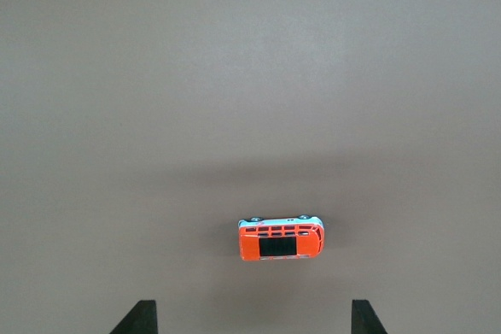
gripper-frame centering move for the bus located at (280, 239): right: 2 centimetres / down: 4 centimetres
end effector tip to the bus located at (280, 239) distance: 28 centimetres
